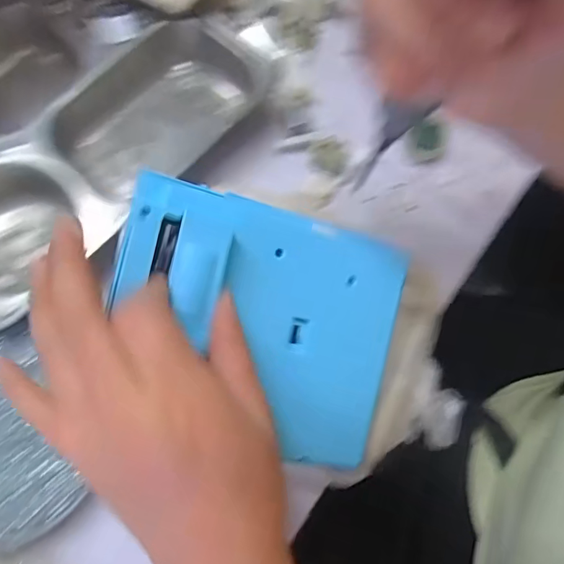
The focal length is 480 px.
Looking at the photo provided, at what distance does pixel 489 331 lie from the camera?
1.769ft

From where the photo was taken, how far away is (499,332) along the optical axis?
537 millimetres

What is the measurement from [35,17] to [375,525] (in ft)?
1.622

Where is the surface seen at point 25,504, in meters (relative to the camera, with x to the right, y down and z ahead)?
(-0.161, 0.140, 0.275)

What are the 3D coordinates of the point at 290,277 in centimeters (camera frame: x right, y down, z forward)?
(0.3, -0.2, 24.6)

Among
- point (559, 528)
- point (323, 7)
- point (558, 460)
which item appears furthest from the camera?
point (323, 7)

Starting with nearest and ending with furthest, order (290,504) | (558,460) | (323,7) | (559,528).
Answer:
(559,528) → (558,460) → (290,504) → (323,7)

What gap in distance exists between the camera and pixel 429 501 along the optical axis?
40.3 centimetres

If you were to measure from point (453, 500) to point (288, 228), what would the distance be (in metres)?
0.295

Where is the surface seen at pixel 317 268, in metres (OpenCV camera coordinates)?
(0.018, -0.006, 0.253)

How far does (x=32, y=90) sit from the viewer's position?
38.3 cm

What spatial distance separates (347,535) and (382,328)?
0.215 m

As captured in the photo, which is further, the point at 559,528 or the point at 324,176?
the point at 324,176

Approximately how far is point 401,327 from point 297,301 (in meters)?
0.097

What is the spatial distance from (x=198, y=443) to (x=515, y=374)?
46.1cm

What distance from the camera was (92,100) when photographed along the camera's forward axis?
0.383 meters

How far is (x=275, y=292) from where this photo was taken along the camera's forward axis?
243 mm

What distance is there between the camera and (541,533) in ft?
0.800

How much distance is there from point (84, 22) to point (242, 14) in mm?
126

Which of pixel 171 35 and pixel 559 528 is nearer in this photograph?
pixel 559 528

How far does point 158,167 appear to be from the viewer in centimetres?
37.6

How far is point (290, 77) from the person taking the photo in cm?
40.1

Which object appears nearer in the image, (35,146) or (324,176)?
(35,146)
